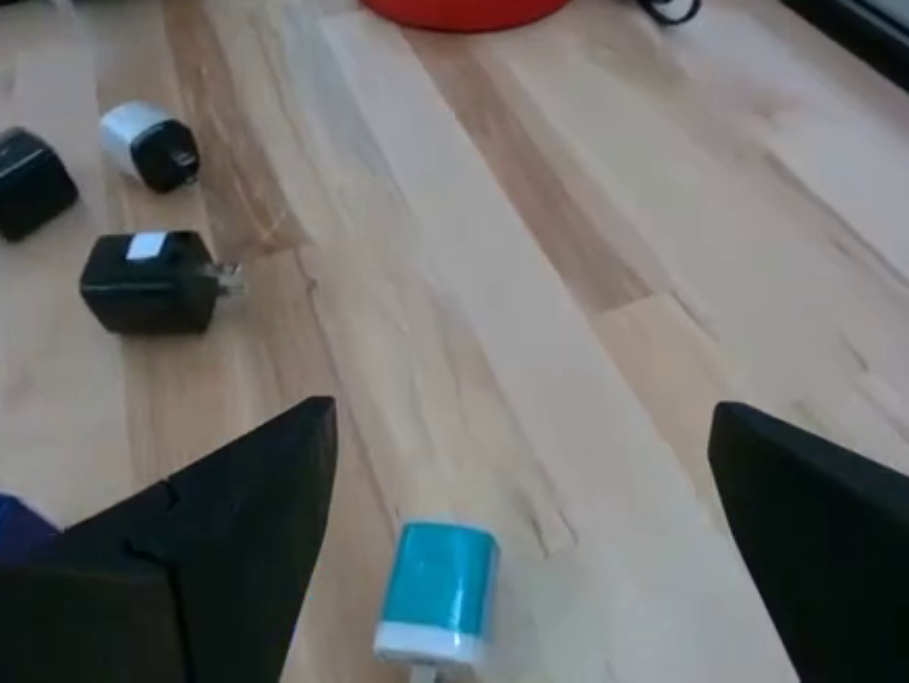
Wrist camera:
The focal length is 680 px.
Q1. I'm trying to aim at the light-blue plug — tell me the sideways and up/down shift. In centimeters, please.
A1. left by 1.8 centimeters; down by 7.5 centimeters

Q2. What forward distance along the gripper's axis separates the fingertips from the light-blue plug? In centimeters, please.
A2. approx. 4.5 centimeters

